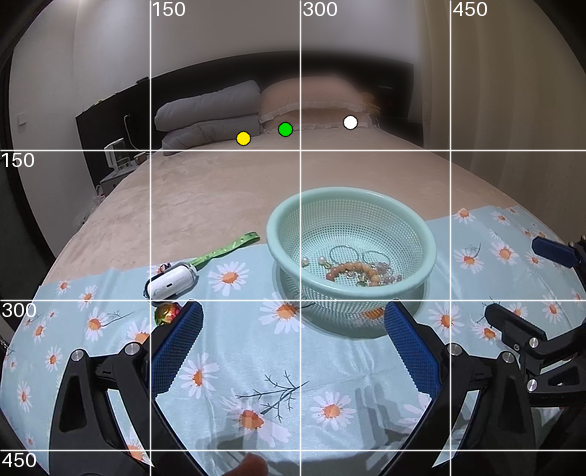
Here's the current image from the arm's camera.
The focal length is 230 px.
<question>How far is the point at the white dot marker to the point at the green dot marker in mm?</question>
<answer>I'd say 399 mm.</answer>
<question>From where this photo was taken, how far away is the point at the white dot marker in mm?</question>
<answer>Close to 1218 mm.</answer>
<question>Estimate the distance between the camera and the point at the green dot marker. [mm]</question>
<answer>Approximately 1250 mm.</answer>
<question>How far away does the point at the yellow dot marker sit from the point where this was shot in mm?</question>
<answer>It's about 1189 mm away.</answer>
